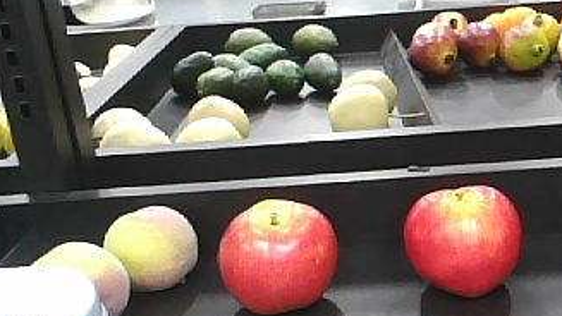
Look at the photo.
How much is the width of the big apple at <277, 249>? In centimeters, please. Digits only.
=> 9.6
